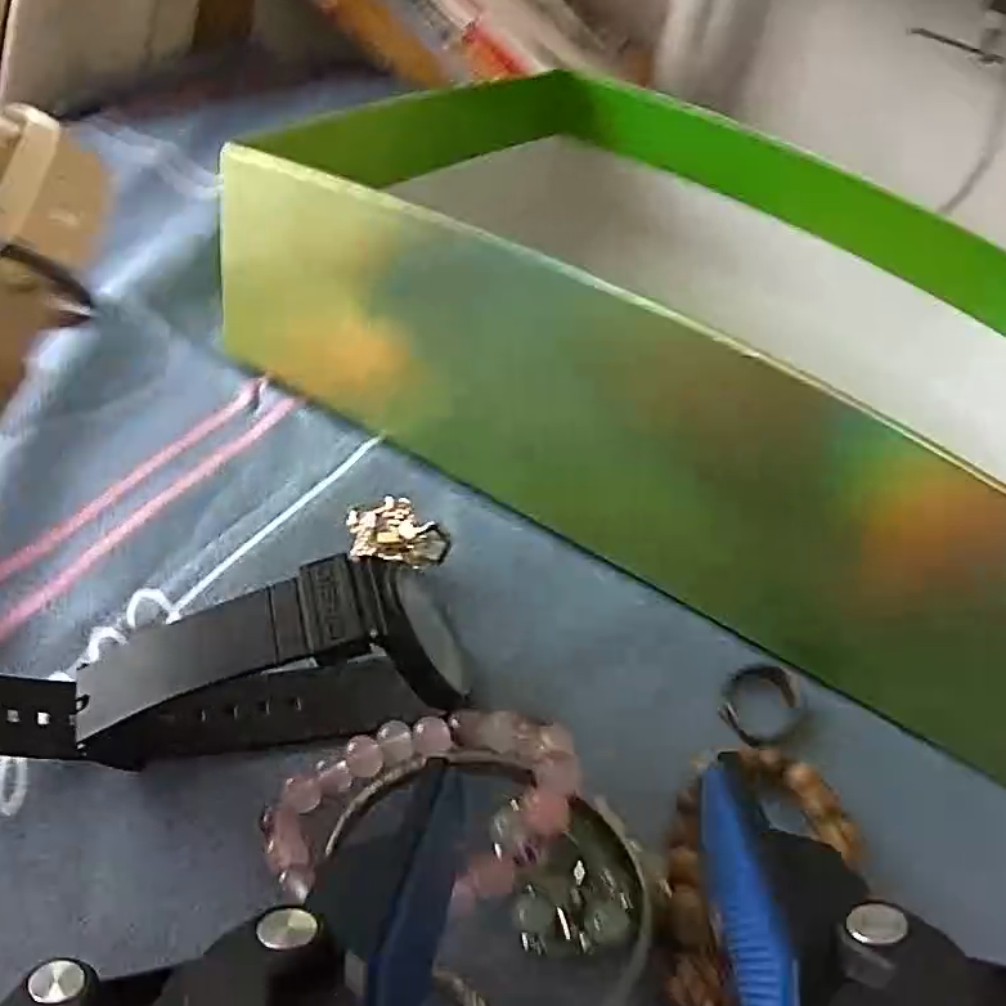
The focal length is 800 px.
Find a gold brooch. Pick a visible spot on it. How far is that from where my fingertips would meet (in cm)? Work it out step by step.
Where the fingertips would meet: at (590, 795), depth ~ 12.9 cm
Gold brooch: at (396, 526), depth ~ 18.4 cm
Forward = object depth - fingertip depth = 18.4 - 12.9 = 5.5 cm
Right of the fingertips ~ -4.5 cm
Down from the fingertips ~ -4.8 cm
Total distance = sqrt(forward**2 + right**2 + down**2) = sqrt(5.5**2 + (-4.5)**2 + (-4.8)**2) = 8.6 cm
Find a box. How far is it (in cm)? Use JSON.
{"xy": [724, 436], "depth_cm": 16.4}
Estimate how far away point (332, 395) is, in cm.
21.9
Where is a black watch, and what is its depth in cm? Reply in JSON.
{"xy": [287, 655], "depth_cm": 13.3}
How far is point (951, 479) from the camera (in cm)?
14.3
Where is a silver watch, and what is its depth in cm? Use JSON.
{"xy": [583, 899], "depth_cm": 13.5}
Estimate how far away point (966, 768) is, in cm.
18.5
